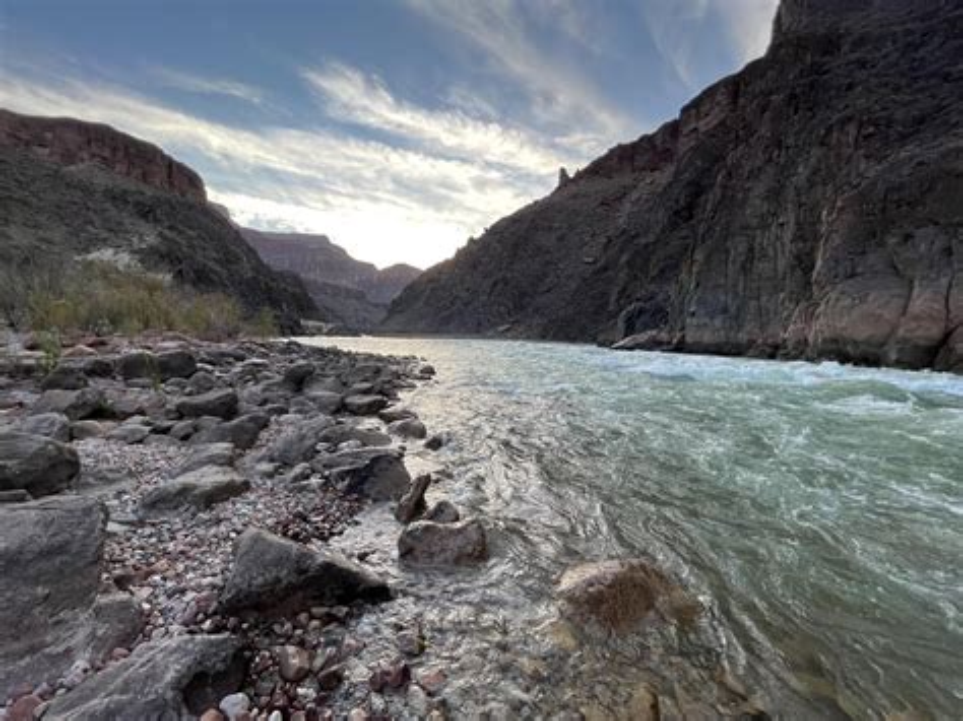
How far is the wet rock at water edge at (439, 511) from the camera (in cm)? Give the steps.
Endpoints: (423, 514), (460, 517)
Physical size: about 34.8 cm
Size in the image = sqrt((460 - 423)^2 + (517 - 514)^2) = 37 px
Focal length: about 470 px
Depth = focal length * physical size / size in the image = 470 * 34.8 / 37 = 442.1 cm
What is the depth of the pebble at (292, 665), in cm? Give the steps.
Endpoints: (292, 644), (292, 682)
Physical size: about 18.9 cm
Size in the image = 682 - 644 = 38 px
Depth = focal length * physical size / size in the image = 470 * 18.9 / 38 = 233.8 cm
